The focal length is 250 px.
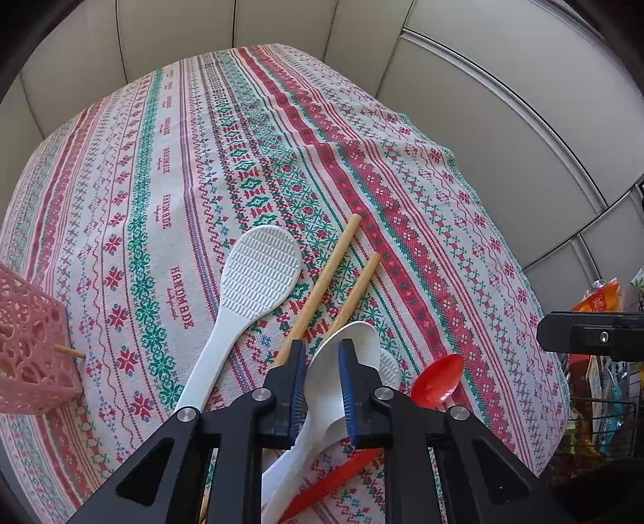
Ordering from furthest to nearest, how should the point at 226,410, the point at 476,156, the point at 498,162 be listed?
1. the point at 476,156
2. the point at 498,162
3. the point at 226,410

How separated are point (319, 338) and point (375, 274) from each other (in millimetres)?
58

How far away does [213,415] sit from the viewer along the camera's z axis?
0.066 m

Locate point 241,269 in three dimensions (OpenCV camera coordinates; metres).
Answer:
(-0.050, -0.008, 0.145)

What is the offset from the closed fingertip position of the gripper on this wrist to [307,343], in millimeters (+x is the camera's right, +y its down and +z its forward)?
(-9, -1, 8)

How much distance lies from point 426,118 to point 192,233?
75.0 centimetres

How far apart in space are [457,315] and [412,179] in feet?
0.422

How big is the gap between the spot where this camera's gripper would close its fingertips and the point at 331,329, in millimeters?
14

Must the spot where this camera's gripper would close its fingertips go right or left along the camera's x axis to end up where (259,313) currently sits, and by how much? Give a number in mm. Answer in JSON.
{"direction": "left", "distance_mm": 36}

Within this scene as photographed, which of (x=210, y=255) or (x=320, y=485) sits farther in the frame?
(x=210, y=255)

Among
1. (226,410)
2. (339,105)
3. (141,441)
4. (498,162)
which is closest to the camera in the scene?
(226,410)

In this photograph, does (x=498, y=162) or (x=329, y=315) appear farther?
(x=498, y=162)

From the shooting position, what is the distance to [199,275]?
0.458ft

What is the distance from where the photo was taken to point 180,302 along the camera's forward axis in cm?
13.1

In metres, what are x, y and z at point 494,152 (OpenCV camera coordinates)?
(0.434, -0.331, 0.454)

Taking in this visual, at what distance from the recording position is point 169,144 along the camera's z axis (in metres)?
0.183

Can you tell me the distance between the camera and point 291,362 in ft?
0.307

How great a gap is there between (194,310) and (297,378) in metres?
0.083

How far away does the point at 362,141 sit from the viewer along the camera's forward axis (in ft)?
0.670

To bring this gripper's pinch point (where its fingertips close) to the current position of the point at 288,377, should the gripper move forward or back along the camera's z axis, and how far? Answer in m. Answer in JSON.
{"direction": "back", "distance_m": 0.045}

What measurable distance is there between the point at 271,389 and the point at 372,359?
6.4cm

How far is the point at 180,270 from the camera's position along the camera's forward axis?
0.138 meters

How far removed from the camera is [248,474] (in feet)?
0.145

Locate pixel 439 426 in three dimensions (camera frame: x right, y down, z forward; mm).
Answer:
(37, 45, 63)

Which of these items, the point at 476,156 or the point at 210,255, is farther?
the point at 476,156

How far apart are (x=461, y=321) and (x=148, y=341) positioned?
0.696 ft

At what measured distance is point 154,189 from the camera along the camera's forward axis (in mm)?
162
